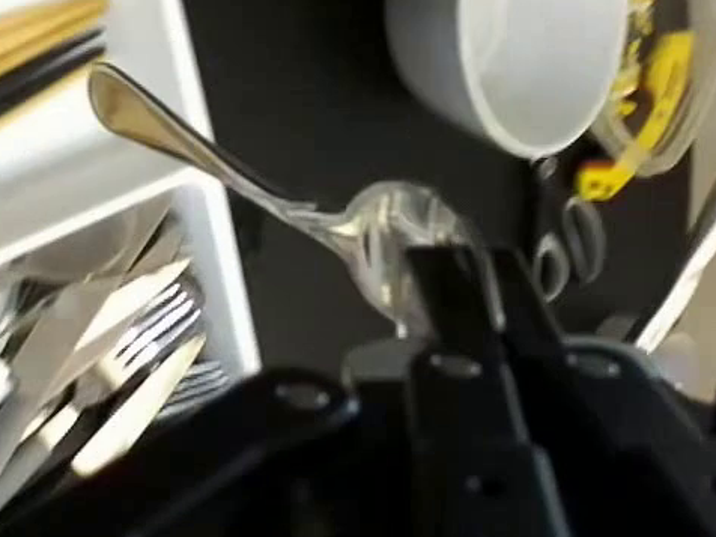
**Question:** What's the z-distance of pixel <597, 221> from the camera? Reply in plain English.
**Answer:** Around 787 millimetres.

**Question:** What's the z-distance of pixel <403, 242> from the camera? Reply in plain English.
**Answer:** Around 193 millimetres.

**Question:** What's the z-distance of pixel <262, 391> from the camera? Reply in plain English.
**Answer:** Around 120 millimetres.

**Question:** What's the z-distance of pixel <197, 525> from the camera? Reply in plain English.
**Answer:** Around 103 millimetres.

**Question:** What's the z-distance of pixel <259, 69> from the camera? Reply in plain English.
**Answer:** Around 546 millimetres.

**Question:** What's the z-distance of pixel <154, 485> from the camera? Reply in plain English.
**Answer:** Around 105 millimetres.

